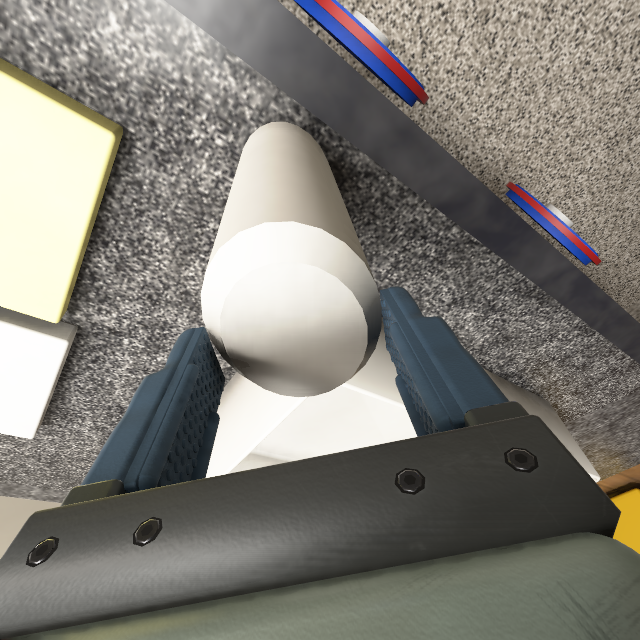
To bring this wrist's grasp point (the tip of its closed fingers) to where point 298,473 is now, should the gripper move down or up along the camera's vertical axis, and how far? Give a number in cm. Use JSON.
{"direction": "down", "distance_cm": 2.0}

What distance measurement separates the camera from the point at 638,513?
46.72 inches

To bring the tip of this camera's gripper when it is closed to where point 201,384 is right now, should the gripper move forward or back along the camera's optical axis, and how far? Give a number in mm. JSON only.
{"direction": "back", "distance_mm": 22}

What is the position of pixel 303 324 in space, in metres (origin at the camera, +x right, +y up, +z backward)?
(-0.006, -0.002, -0.138)

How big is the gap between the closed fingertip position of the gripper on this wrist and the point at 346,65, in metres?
0.21

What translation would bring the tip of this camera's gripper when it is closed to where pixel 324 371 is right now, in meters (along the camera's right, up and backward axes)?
(0.011, -0.015, -0.001)

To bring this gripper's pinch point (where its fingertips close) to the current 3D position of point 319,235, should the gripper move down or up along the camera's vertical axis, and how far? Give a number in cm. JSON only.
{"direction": "up", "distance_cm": 3.6}

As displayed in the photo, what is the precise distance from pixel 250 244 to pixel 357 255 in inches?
1.52

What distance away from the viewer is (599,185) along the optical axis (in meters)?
1.54

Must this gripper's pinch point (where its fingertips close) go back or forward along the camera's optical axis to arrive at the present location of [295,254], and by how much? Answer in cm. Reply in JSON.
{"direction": "back", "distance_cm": 3.2}

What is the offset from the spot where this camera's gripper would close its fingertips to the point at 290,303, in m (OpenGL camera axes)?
(-0.002, 0.013, 0.022)

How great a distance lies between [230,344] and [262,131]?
6.87 inches

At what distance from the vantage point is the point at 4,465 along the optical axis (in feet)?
1.94

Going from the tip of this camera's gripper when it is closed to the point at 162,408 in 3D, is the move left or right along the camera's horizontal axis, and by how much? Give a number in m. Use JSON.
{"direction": "left", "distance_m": 0.036}

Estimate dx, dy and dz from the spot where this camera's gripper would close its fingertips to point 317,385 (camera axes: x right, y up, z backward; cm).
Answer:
(0.8, -2.2, -0.6)

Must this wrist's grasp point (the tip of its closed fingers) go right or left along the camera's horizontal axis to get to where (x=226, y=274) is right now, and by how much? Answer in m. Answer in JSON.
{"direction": "left", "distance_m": 0.023}

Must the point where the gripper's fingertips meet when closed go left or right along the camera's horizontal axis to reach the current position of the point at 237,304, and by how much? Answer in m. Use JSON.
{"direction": "left", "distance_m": 0.020}

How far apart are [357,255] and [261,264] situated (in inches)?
1.40

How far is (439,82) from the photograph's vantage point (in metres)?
1.22

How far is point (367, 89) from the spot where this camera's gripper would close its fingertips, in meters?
0.21
